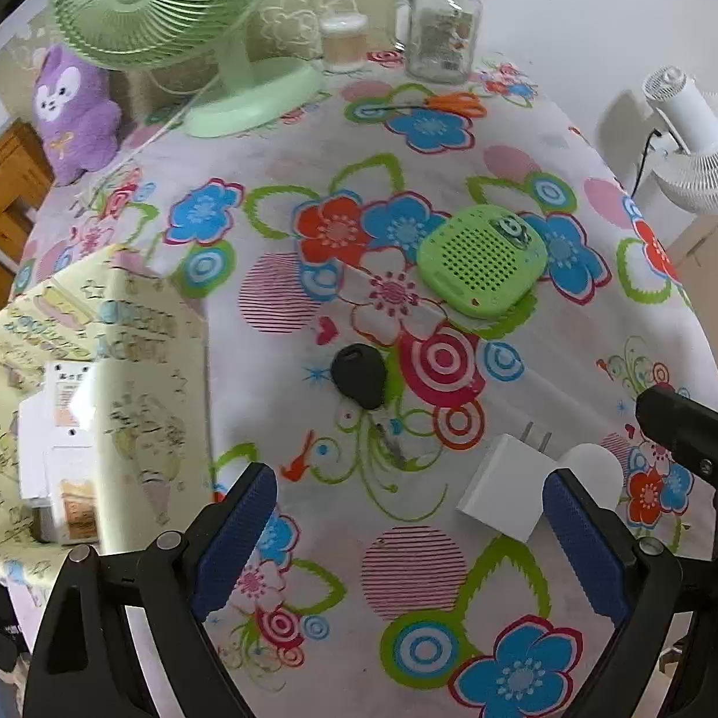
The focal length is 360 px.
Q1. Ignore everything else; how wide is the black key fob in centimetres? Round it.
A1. About 3 cm

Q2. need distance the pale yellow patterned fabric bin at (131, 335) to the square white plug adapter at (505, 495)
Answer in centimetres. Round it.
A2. About 19 cm

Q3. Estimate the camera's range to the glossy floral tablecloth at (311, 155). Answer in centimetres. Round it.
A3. About 26 cm

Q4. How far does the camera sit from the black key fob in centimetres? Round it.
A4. About 20 cm

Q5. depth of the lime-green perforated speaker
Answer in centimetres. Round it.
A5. About 22 cm

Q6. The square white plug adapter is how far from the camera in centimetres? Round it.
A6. About 16 cm

